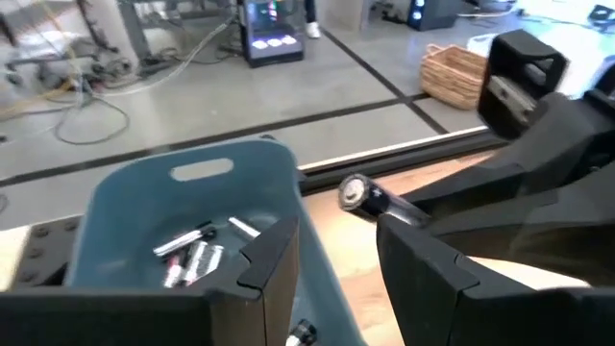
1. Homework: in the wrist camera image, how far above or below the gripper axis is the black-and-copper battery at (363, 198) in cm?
up by 1.2 cm
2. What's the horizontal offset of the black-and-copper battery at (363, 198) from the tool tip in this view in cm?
right by 0.8 cm
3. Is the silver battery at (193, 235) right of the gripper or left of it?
left
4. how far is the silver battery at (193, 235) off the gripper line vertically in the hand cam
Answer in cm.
down by 8.1 cm
